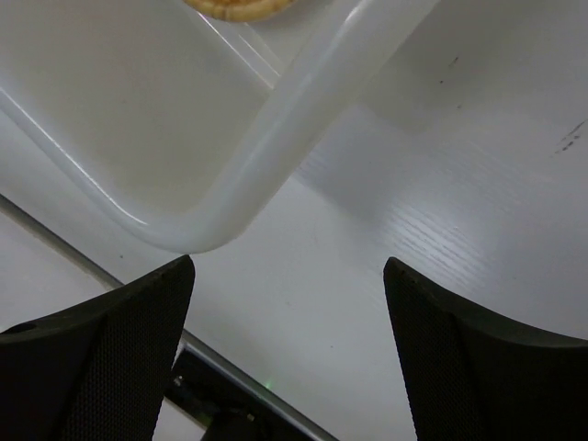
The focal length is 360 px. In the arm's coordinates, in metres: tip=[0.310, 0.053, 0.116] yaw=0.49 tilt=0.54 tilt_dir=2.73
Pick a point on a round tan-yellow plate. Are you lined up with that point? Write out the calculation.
Round tan-yellow plate: at (243, 14)
Spot straight below the gripper: (350, 180)
Error right in the image ≈ -0.053 m
Error up in the image ≈ 0.096 m
Image right, in the arm's axes = (cos(yaw), sin(yaw)) = (cos(0.49), sin(0.49)) = (0.882, 0.471)
Image up, in the arm's axes = (-sin(yaw), cos(yaw)) = (-0.471, 0.882)
Move = error right * image right + error up * image up = -0.053 * (0.882, 0.471) + 0.096 * (-0.471, 0.882) = (-0.092, 0.060) m
New position = tip + move = (0.310, 0.053) + (-0.092, 0.060) = (0.218, 0.113) m
Distance to move = sqrt((-0.092)^2 + 0.060^2) = 0.110 m
Lined up (within 0.02 m)? 0.110 >= 0.02, so no
